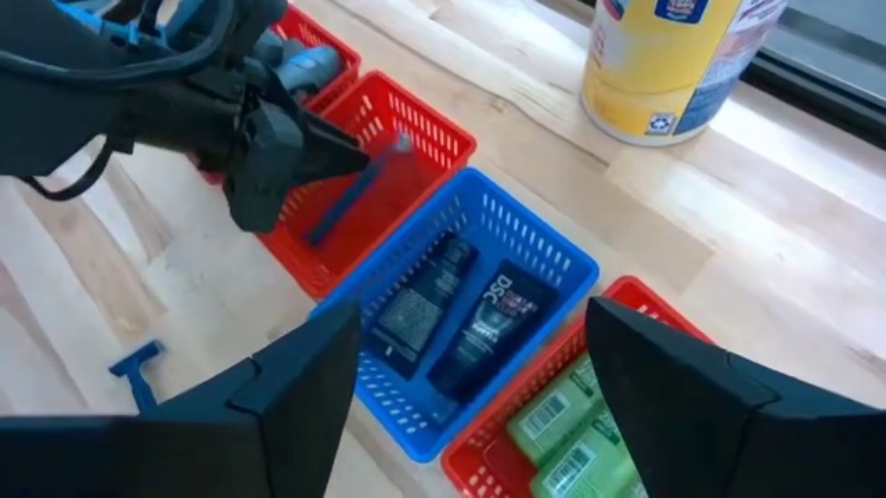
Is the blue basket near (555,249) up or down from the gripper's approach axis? down
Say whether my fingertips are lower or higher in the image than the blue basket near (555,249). lower
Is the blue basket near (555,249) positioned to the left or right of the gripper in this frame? right
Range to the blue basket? 28.3 centimetres
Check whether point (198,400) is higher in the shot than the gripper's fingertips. no
